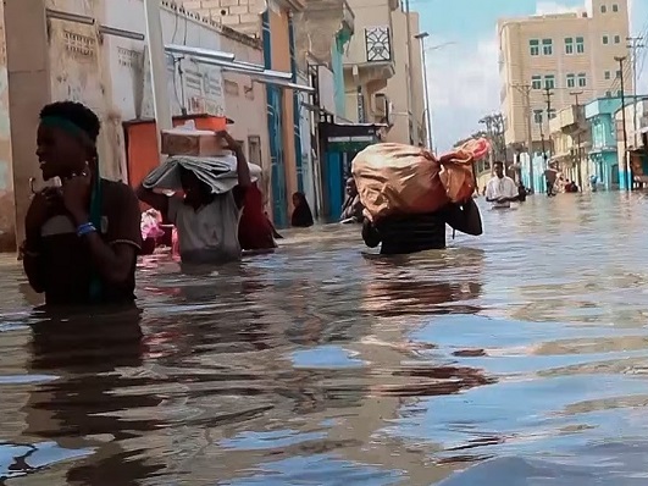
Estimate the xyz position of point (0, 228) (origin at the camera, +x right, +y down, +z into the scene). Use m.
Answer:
(-4.63, -0.20, 19.25)

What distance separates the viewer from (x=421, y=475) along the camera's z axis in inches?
108

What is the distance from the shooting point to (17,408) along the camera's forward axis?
4.02 metres

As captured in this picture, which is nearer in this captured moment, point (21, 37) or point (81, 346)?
point (81, 346)

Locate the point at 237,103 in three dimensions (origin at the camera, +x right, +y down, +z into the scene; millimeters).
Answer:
(-1976, -3191, 30486)

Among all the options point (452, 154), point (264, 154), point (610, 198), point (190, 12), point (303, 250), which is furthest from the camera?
point (610, 198)

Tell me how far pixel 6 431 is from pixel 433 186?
24.7 ft

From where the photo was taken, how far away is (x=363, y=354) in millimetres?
4834

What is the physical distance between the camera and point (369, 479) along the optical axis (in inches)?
107

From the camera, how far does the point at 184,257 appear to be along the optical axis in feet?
39.0

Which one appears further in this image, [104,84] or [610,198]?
[610,198]

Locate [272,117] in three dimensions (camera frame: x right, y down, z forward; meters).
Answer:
(-1.31, -3.20, 34.07)

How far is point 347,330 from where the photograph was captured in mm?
5742

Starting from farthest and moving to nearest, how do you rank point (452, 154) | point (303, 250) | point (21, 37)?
point (21, 37) → point (303, 250) → point (452, 154)

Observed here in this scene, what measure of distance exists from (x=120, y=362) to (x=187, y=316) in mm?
1919

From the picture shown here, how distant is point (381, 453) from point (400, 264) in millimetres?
7267

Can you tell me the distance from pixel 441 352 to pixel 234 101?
25901 millimetres

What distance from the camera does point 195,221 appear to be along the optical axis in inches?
463

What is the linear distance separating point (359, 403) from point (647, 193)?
40263mm

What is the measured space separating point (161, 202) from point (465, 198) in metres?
2.57

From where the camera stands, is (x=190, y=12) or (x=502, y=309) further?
(x=190, y=12)

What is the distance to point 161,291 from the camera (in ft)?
29.3

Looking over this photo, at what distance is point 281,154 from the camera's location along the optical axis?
3488cm
